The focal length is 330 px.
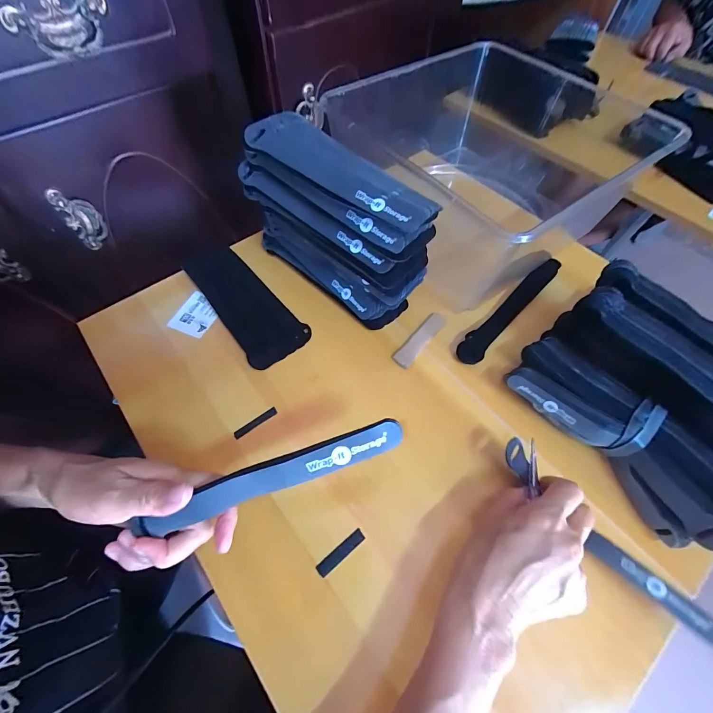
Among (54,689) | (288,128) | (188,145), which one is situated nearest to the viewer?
(54,689)

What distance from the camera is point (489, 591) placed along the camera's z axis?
0.738 feet

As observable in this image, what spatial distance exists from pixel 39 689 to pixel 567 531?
0.345 meters

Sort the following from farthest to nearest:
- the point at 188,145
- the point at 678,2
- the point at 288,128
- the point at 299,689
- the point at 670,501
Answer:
the point at 678,2, the point at 188,145, the point at 288,128, the point at 670,501, the point at 299,689

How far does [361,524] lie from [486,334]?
0.814 ft

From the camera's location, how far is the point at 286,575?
0.282 metres

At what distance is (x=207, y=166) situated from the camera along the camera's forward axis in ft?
2.129

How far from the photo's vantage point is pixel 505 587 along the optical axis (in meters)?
0.225

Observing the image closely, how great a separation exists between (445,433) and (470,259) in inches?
9.81

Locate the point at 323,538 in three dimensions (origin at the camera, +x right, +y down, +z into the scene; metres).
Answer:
(-0.028, 0.159, 0.293)

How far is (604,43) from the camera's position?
124.4 cm

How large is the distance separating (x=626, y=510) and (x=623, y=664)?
0.118 metres

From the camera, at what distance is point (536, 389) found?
0.327 meters

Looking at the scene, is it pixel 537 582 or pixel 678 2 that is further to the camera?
pixel 678 2

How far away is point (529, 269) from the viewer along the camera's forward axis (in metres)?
0.441

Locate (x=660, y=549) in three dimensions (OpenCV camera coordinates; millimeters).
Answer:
(265, 169, 292)

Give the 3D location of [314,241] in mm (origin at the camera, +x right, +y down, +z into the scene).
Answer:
(-46, -128, 374)

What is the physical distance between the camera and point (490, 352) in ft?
1.273

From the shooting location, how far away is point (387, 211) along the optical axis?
11.81 inches

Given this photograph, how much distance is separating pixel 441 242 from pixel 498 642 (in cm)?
44.8

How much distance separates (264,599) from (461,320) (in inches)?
13.40

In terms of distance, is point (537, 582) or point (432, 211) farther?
point (432, 211)

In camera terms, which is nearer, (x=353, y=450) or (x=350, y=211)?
(x=353, y=450)
